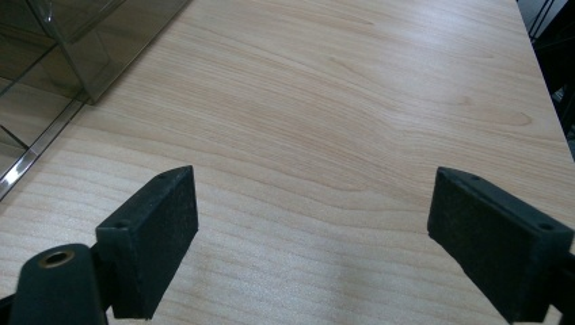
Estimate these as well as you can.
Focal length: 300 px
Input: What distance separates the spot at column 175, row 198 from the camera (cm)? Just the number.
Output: 8.0
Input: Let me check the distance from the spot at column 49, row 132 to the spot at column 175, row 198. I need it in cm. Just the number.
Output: 10.8
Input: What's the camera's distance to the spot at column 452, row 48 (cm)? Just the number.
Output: 22.9
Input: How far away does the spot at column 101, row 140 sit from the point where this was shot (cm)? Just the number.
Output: 14.4
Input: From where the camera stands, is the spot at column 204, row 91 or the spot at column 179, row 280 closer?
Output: spot at column 179, row 280
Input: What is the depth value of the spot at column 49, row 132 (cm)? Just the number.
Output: 14.2
